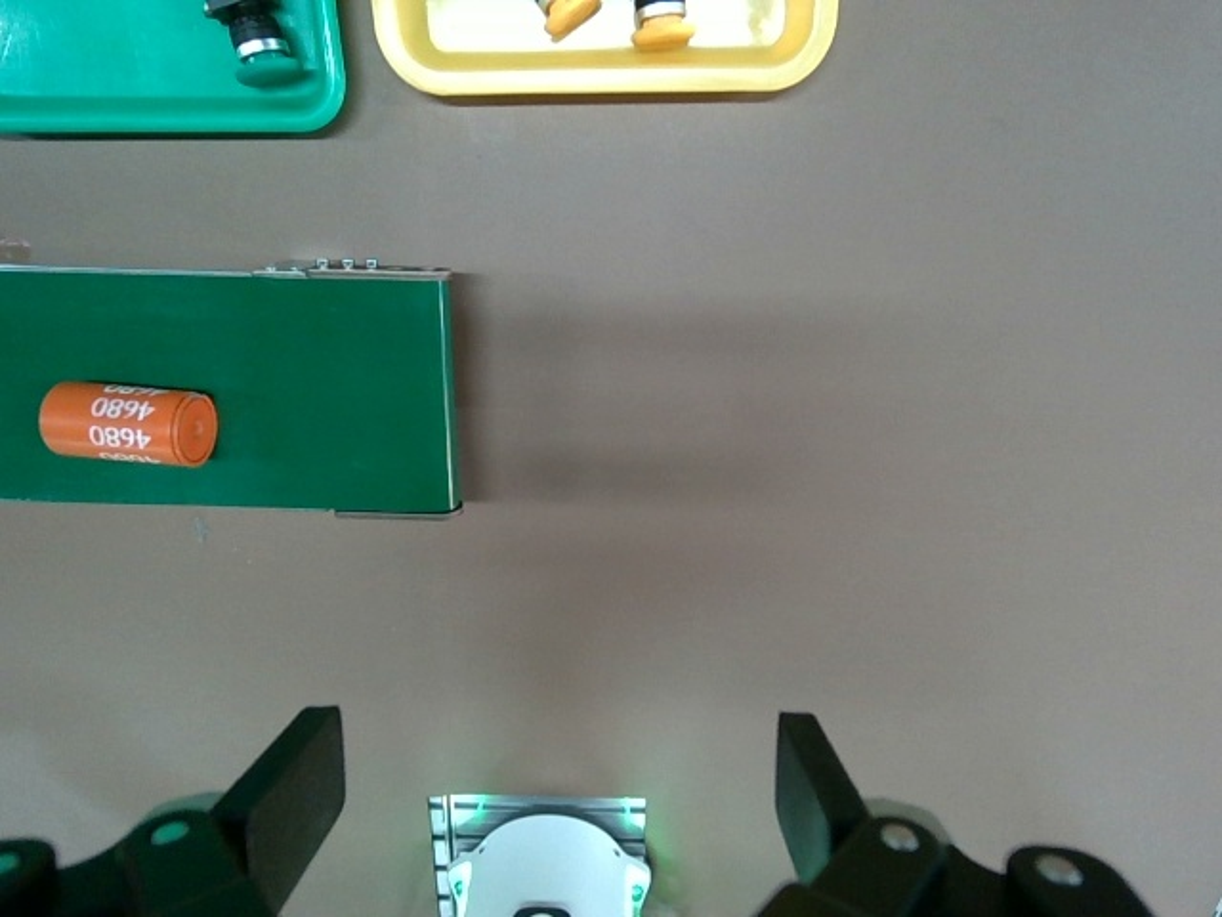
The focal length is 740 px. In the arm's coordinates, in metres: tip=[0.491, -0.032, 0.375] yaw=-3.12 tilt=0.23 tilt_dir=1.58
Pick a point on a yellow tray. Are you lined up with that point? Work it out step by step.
Yellow tray: at (447, 46)
Where the gripper would land: (594, 366)
Gap right in the picture ~ -0.084 m
Gap up in the picture ~ 0.200 m
Picture right, in the arm's axes = (cos(yaw), sin(yaw)) = (cos(-3.12), sin(-3.12)) = (-1.000, -0.022)
Picture up, in the arm's axes = (-sin(yaw), cos(yaw)) = (0.022, -1.000)
Move = gap right * picture right + gap up * picture up = -0.084 * (-1.000, -0.022) + 0.200 * (0.022, -1.000) = (0.088, -0.198) m
Target = tip + move = (0.491, -0.032) + (0.088, -0.198) = (0.579, -0.230) m
Length of the move = sqrt(0.088**2 + (-0.198)**2) = 0.217 m
Lined up (within 0.02 m)? 0.217 >= 0.02, so no
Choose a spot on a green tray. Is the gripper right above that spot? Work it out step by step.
Green tray: at (325, 363)
Where the gripper would land: (594, 366)
Gap right in the picture ~ -0.163 m
Gap up in the picture ~ 0.019 m
Picture right, in the arm's axes = (cos(yaw), sin(yaw)) = (cos(-3.12), sin(-3.12)) = (-1.000, -0.022)
Picture up, in the arm's axes = (-sin(yaw), cos(yaw)) = (0.022, -1.000)
Move = gap right * picture right + gap up * picture up = -0.163 * (-1.000, -0.022) + 0.019 * (0.022, -1.000) = (0.163, -0.015) m
Target = tip + move = (0.491, -0.032) + (0.163, -0.015) = (0.654, -0.047) m
Length of the move = sqrt(0.163**2 + (-0.015)**2) = 0.164 m
Lined up (within 0.02 m)? 0.164 >= 0.02, so no
